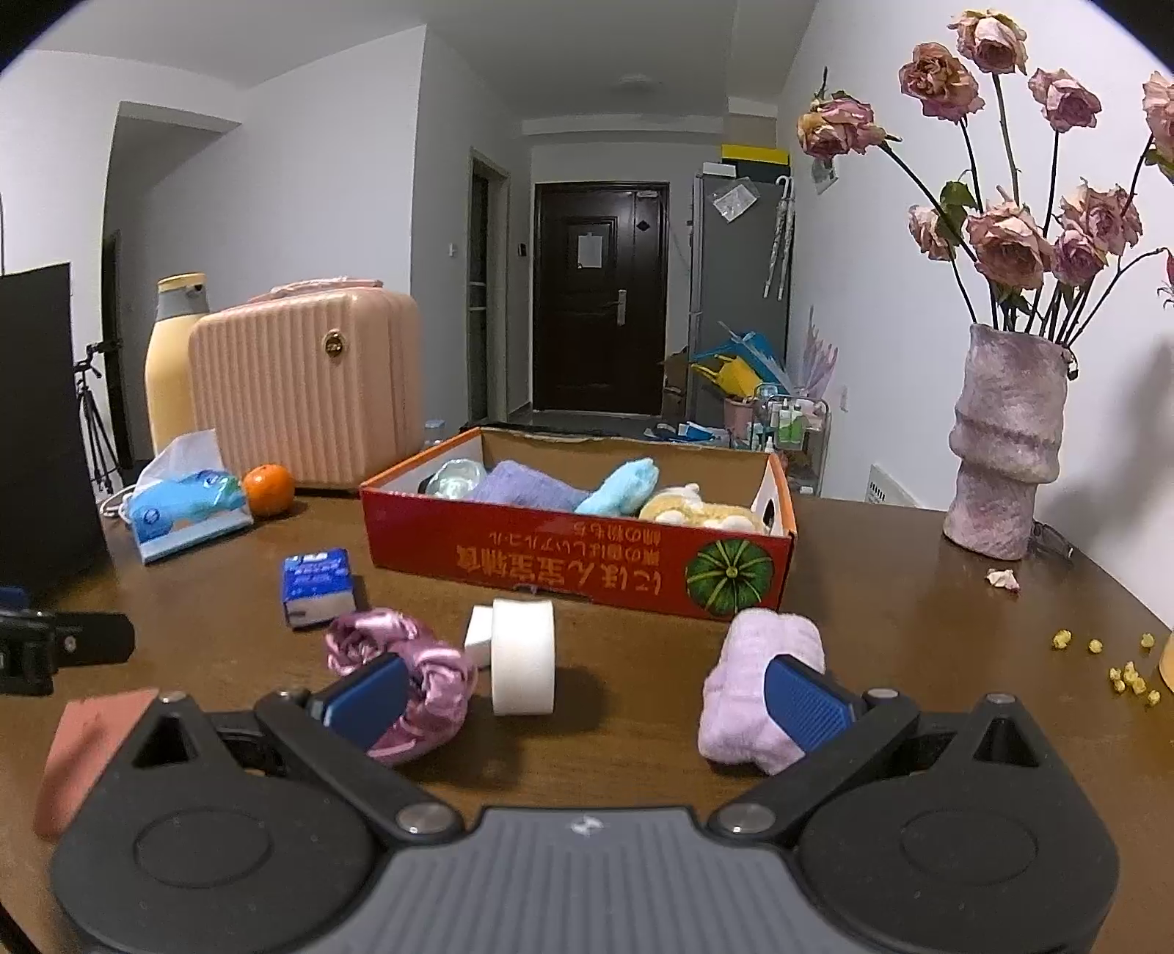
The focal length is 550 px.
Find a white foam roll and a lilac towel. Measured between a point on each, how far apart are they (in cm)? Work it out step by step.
White foam roll: at (523, 665), depth: about 25.3 cm
Lilac towel: at (749, 694), depth: about 24.1 cm
Difference across the image: about 10.7 cm
Depth difference = 25.3 - 24.1 = 1.2 cm
Distance = sqrt(difference across the image^2 + depth difference^2) = sqrt(10.7^2 + 1.2^2) = 10.8 cm
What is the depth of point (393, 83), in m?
2.079
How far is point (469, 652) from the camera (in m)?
0.312
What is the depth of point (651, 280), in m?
4.401
